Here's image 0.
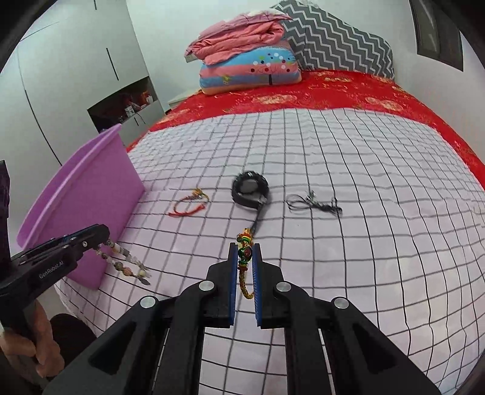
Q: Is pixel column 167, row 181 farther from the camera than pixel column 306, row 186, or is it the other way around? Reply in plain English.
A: Comparing pixel column 167, row 181 with pixel column 306, row 186, the object at greater depth is pixel column 167, row 181.
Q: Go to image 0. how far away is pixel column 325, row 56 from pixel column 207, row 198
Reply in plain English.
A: The estimated distance from pixel column 325, row 56 to pixel column 207, row 198 is 166.9cm.
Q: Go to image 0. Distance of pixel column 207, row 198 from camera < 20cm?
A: No.
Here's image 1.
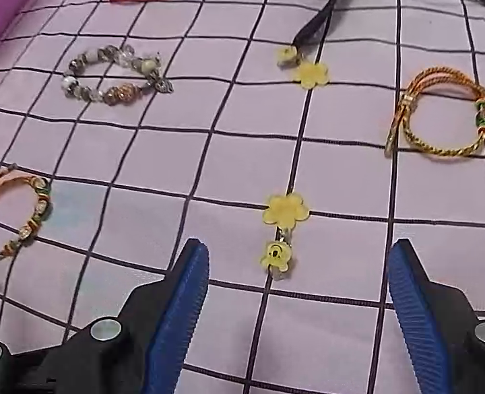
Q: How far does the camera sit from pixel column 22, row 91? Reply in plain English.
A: From the lens, pixel column 22, row 91 is about 26.7cm away.
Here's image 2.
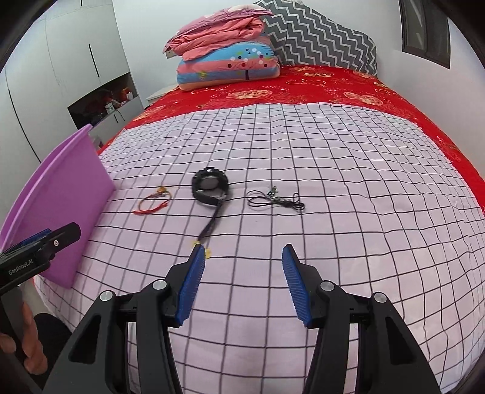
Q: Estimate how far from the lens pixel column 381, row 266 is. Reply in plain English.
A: The distance between the camera and pixel column 381, row 266 comes out to 20.2cm.
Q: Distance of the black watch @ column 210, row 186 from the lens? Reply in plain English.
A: The black watch @ column 210, row 186 sits 32.5cm from the camera.
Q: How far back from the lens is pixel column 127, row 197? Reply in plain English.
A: Pixel column 127, row 197 has a depth from the camera of 36.8cm.
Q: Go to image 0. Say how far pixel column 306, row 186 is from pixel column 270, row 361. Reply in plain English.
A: The estimated distance from pixel column 270, row 361 to pixel column 306, row 186 is 29.4cm.
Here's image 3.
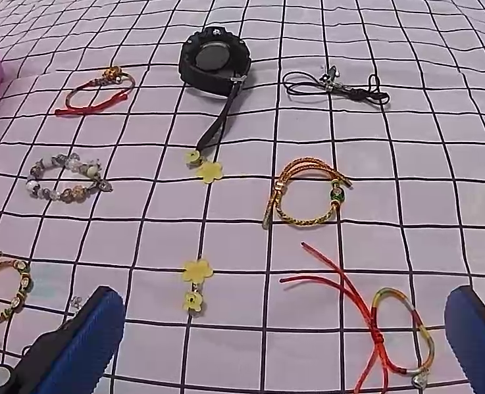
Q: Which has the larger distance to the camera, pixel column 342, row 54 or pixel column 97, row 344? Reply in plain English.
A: Of the pair pixel column 342, row 54 and pixel column 97, row 344, the one farther out is pixel column 342, row 54.
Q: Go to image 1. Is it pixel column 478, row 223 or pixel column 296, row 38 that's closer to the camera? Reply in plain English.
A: Of pixel column 478, row 223 and pixel column 296, row 38, the lower depth value goes to pixel column 478, row 223.
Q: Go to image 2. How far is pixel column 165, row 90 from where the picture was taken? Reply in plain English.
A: The z-distance from the camera to pixel column 165, row 90 is 152.0cm.
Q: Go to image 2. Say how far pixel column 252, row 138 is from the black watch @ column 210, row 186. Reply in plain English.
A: From pixel column 252, row 138 to the black watch @ column 210, row 186 it is 20.9cm.
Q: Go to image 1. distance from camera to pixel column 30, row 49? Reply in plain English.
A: Pixel column 30, row 49 is at a depth of 29.1cm.
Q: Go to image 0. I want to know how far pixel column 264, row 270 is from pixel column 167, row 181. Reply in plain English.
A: Pixel column 264, row 270 and pixel column 167, row 181 sit about 41.6cm from each other.
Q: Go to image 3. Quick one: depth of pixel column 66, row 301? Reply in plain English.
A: The camera depth at pixel column 66, row 301 is 26.4cm.
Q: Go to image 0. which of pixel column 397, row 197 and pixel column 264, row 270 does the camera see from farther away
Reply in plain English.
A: Comparing how far pixel column 397, row 197 and pixel column 264, row 270 are from the camera, the farther is pixel column 397, row 197.
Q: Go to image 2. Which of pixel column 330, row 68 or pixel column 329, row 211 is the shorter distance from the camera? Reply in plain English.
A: Looking at pixel column 330, row 68 and pixel column 329, row 211, what sits nearer the lens is pixel column 329, row 211.
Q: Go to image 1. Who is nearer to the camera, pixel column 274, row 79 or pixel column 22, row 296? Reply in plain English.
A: Pixel column 274, row 79 and pixel column 22, row 296 differ in depth, and the closer of them is pixel column 22, row 296.
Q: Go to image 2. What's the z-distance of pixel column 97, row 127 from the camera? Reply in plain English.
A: Along the camera's viewing axis, pixel column 97, row 127 is 135.4cm out.
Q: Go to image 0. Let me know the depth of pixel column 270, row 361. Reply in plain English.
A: The distance from the camera to pixel column 270, row 361 is 16.2cm.
